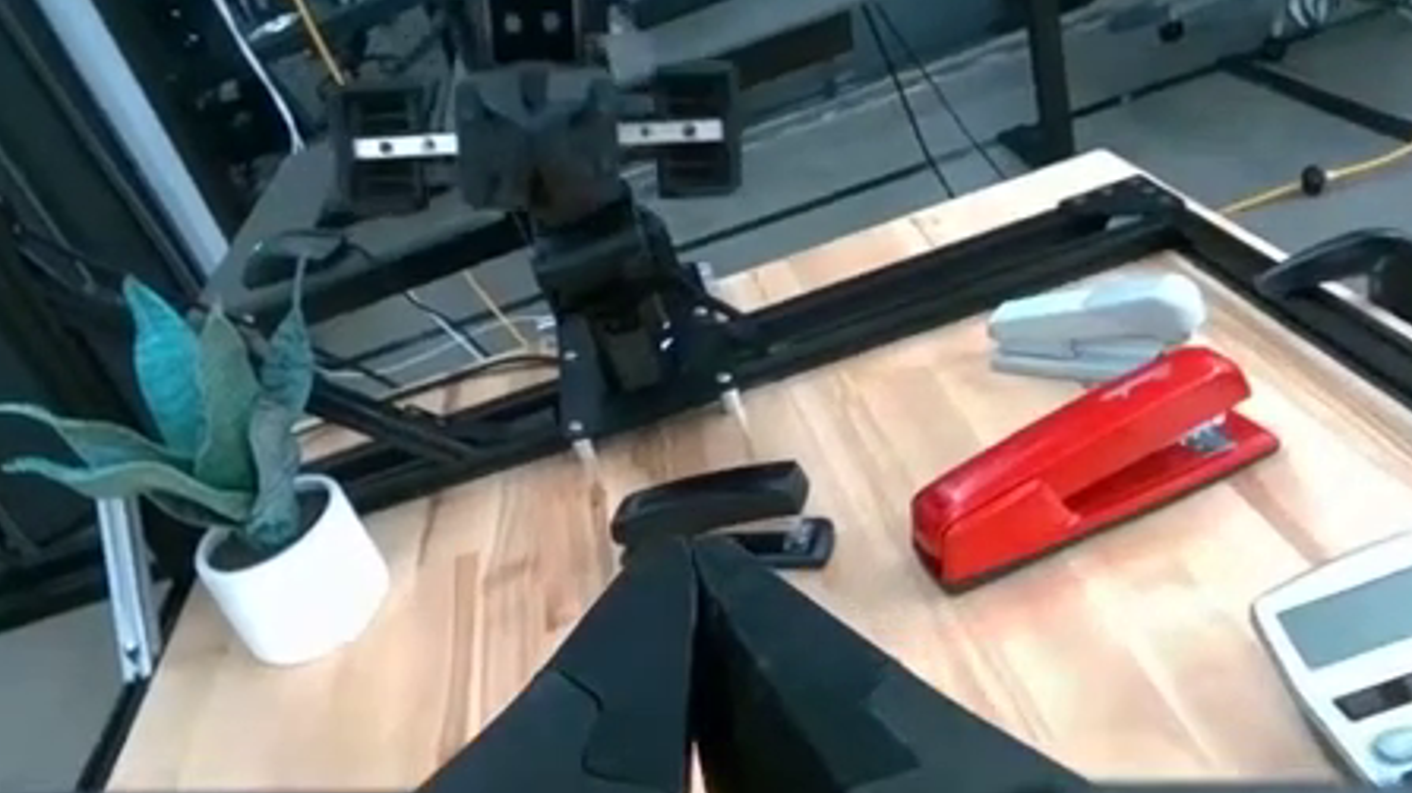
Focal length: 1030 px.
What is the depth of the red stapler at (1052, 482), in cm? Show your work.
Physical size ≈ 17.0 cm
Edges: (916, 548), (1249, 388)
Size in pixels = √((1249 − 916)² + (548 − 388)²) = 369 px
Distance from the camera = focal length × physical size ÷ size in pixels = 1030 × 17.0 ÷ 369 = 47.5 cm
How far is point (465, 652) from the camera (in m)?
0.573
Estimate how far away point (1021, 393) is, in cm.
59.7
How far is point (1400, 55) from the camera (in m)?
2.586
